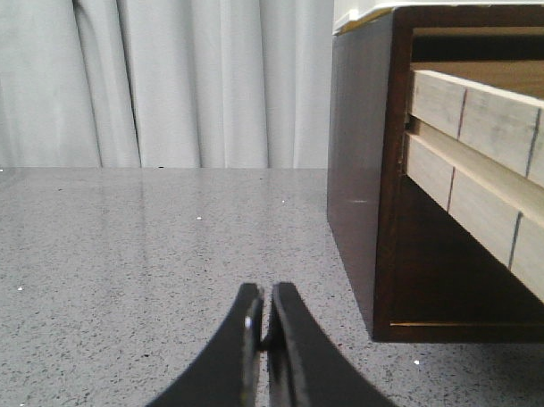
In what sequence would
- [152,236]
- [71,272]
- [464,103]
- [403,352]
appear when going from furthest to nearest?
[152,236], [71,272], [403,352], [464,103]

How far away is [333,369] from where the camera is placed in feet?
0.249

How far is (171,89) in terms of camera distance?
0.743 meters

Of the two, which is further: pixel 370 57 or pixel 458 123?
pixel 370 57

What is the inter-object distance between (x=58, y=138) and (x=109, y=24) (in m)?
0.219

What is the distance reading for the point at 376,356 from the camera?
11.35 inches

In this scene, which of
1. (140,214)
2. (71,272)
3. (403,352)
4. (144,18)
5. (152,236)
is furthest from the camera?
(144,18)

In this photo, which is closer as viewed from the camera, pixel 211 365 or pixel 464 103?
pixel 211 365

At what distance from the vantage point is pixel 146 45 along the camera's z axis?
718 mm

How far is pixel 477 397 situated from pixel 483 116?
0.540ft

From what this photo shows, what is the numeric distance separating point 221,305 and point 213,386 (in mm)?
282

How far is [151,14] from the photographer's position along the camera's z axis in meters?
0.703

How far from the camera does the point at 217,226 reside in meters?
0.511

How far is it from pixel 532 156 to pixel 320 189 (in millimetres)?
503

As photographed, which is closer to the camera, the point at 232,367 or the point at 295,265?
the point at 232,367

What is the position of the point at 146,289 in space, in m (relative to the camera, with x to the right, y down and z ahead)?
(-0.105, 0.072, 0.371)

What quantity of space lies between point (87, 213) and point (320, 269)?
0.315 meters

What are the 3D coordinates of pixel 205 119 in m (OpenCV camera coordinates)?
(-0.119, -0.150, 0.774)

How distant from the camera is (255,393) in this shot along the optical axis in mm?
68

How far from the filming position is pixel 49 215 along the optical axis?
549mm

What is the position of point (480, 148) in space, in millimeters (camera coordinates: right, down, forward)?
(86, -23, 183)

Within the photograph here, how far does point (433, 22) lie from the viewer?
24.3cm

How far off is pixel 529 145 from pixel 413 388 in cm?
16.8
